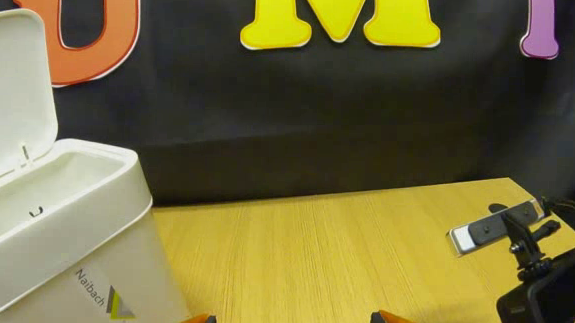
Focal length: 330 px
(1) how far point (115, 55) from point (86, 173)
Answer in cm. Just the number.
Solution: 28.4
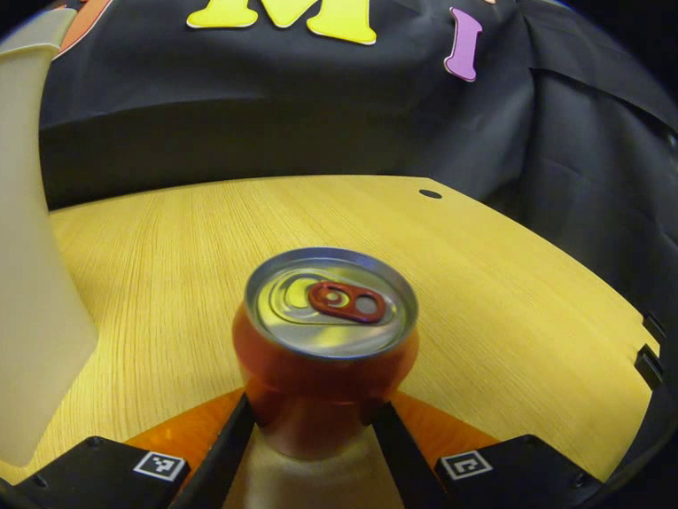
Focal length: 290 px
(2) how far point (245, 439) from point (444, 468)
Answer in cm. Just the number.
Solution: 8.8
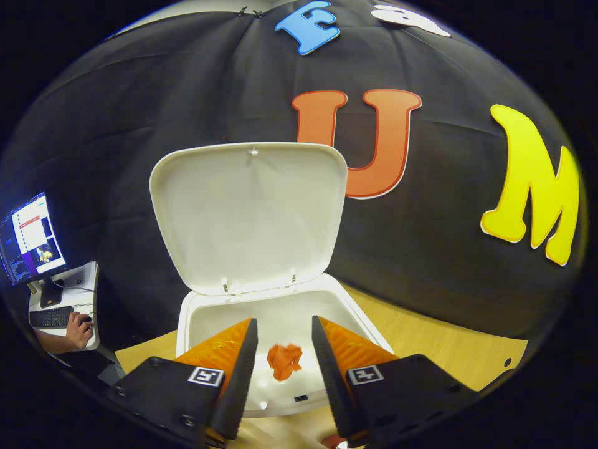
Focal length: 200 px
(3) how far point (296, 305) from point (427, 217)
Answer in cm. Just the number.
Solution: 32.8
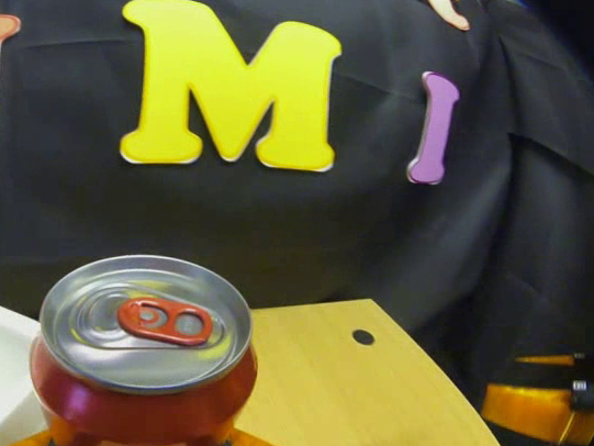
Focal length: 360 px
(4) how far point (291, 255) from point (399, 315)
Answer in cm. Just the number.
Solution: 38.9
